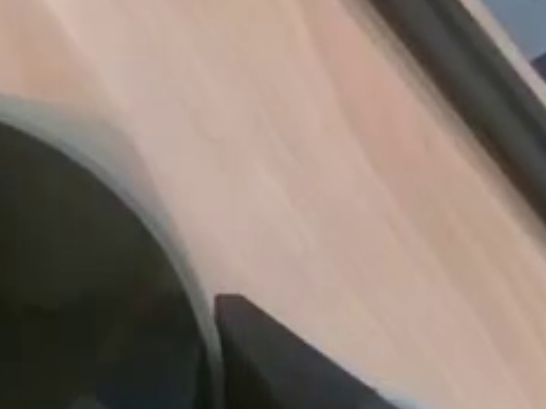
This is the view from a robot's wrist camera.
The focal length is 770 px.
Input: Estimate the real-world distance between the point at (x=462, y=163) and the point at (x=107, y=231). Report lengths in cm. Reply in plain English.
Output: The distance is about 15.2 cm.
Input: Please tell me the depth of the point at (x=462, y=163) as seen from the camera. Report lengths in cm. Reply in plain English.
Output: Roughly 28.2 cm from the viewpoint.
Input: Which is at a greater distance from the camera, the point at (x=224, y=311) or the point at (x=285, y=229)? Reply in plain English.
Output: The point at (x=285, y=229), I'd say.
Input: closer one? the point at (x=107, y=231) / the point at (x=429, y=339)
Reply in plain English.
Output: It looks like the point at (x=107, y=231) is nearer.
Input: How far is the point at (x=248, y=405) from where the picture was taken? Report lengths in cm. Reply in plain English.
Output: Close to 8.7 cm.
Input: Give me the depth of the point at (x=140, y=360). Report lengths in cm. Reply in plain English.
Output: The depth is 8.1 cm.
